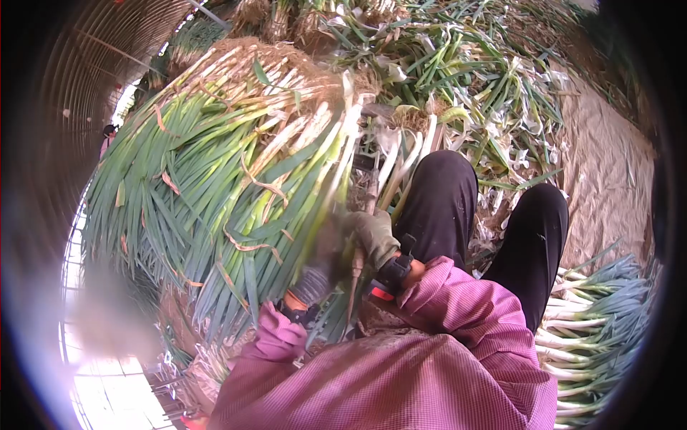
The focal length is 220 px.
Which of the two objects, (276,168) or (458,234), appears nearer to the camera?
(458,234)

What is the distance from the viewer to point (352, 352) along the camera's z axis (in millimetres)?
278

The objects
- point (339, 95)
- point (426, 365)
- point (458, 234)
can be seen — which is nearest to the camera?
point (426, 365)

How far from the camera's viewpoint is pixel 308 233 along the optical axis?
0.559 meters

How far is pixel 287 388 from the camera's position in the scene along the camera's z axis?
0.194 m

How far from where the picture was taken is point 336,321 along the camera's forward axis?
0.476 m

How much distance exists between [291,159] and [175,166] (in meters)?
0.389

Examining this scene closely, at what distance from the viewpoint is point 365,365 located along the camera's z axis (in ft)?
0.758

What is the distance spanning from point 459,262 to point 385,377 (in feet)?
0.834

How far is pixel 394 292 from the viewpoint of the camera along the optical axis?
0.336m

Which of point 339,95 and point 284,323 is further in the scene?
point 339,95

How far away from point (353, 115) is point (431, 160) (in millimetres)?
272

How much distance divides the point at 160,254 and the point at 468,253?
42.12 inches

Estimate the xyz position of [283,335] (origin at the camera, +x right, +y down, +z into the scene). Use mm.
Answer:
(-94, 229, 347)

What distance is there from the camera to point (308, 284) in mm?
405

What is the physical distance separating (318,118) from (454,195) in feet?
1.227

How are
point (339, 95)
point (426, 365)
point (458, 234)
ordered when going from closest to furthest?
point (426, 365)
point (458, 234)
point (339, 95)

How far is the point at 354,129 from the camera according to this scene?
1.806 feet

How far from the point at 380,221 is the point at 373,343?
20.3 cm

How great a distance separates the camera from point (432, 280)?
28.5 cm

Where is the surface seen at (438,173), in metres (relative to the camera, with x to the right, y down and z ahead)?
(0.178, -0.062, 0.344)

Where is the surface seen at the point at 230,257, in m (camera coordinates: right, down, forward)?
(-0.274, 0.127, 0.522)
